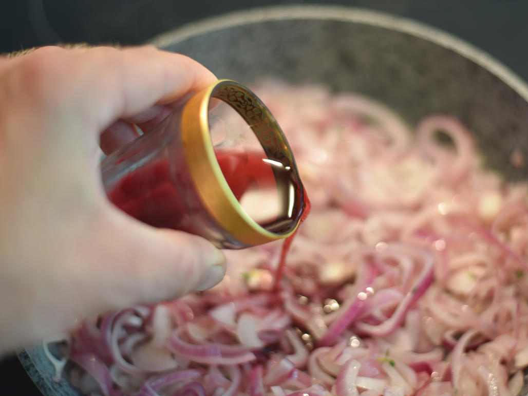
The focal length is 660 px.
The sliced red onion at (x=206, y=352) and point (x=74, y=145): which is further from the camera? sliced red onion at (x=206, y=352)
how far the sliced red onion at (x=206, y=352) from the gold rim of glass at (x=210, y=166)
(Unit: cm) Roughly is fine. 11
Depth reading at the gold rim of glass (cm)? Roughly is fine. 21
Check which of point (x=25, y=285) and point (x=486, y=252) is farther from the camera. point (x=486, y=252)
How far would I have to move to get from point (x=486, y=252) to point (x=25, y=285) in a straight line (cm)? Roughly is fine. 22
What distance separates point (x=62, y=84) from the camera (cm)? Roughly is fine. 20
